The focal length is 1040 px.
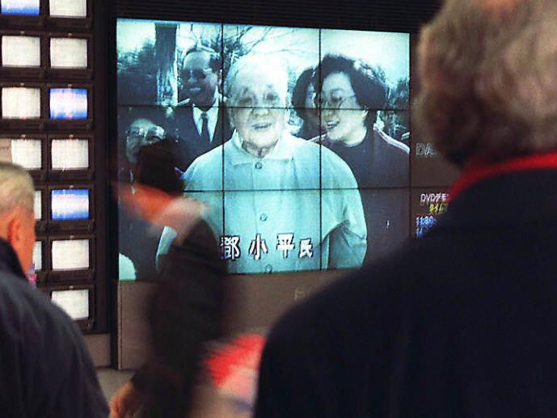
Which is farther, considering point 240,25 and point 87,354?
point 240,25

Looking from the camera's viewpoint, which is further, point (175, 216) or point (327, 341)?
point (175, 216)

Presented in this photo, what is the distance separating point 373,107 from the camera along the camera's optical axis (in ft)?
29.0

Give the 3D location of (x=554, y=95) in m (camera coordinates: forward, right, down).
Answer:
(0.92, 0.24, -0.10)

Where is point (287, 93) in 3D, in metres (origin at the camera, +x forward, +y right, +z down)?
(8.45, 0.07, -0.94)

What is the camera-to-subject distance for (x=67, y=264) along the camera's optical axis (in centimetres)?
807

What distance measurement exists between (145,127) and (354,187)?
6.27 feet

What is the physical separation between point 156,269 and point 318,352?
23.9 feet

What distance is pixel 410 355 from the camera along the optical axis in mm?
913

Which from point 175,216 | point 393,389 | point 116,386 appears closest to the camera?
point 393,389

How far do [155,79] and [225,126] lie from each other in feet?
2.23

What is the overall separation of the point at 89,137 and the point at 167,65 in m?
0.82

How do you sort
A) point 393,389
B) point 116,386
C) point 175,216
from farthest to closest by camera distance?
point 116,386 → point 175,216 → point 393,389

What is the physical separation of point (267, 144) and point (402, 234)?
1538mm

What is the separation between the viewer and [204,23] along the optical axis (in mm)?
8189

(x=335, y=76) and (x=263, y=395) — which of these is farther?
(x=335, y=76)

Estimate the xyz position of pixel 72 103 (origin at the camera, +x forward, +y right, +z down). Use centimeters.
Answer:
(796, -157, -81)

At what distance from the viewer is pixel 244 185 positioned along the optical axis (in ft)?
27.5

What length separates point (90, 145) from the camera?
8037mm

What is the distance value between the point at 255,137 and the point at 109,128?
1.16 m

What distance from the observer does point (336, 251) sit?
8.82 m

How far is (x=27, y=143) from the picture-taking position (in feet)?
25.8

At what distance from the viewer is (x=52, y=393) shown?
2.19 meters
